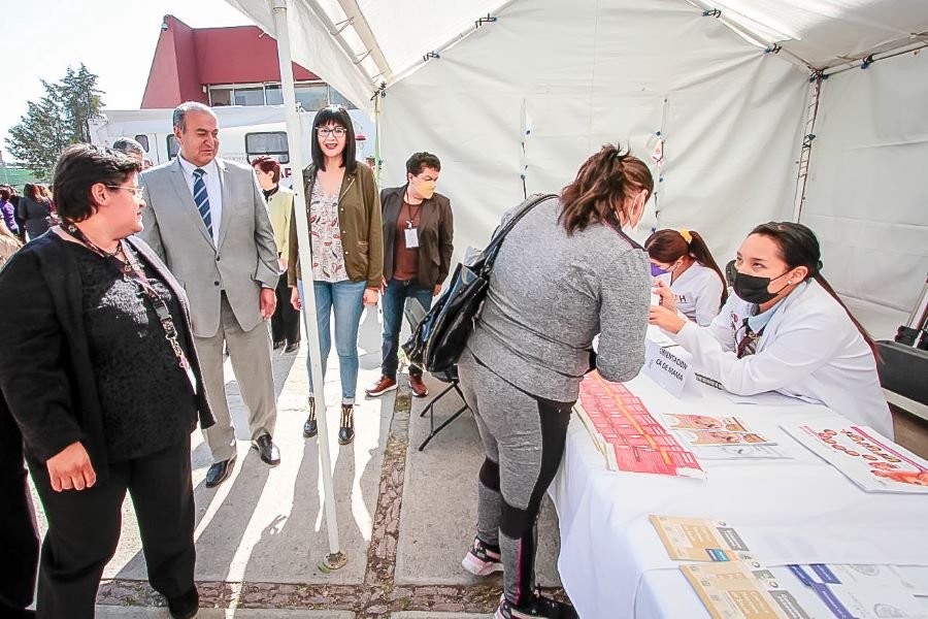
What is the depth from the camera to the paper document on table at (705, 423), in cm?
150.9
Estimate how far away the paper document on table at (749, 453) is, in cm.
131.6
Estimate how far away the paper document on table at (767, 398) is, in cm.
169.0
